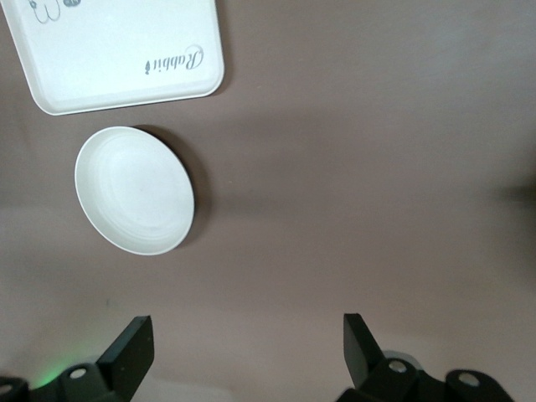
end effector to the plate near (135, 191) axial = 344 millimeters
